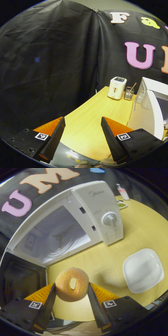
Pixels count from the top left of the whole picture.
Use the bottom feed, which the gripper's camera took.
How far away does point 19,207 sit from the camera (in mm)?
313

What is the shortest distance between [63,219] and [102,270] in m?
0.387

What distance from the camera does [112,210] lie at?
0.157 meters

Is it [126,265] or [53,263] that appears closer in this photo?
[126,265]

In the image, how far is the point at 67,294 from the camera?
104mm

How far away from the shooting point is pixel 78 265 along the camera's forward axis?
0.312 metres

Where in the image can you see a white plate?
(143, 270)

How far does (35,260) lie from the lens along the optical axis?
0.301 meters

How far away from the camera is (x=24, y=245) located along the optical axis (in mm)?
270

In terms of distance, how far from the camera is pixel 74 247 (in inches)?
12.01

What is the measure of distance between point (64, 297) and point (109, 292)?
0.075 meters

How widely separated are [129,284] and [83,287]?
0.591ft

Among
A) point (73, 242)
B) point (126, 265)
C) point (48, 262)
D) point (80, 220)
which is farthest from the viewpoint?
point (48, 262)

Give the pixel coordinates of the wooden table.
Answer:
(145, 233)

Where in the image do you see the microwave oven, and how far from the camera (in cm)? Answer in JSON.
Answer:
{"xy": [84, 214], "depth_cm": 18.2}

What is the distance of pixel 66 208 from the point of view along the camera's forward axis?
15.3 cm

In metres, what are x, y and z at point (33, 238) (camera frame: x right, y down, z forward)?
(-0.294, -0.096, 0.358)

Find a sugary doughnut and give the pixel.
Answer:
(72,287)

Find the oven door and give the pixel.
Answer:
[19, 280]

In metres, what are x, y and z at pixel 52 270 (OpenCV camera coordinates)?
(-0.168, 0.115, 0.359)

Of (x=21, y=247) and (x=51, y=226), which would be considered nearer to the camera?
(x=21, y=247)

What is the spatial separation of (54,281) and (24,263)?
7.10 inches
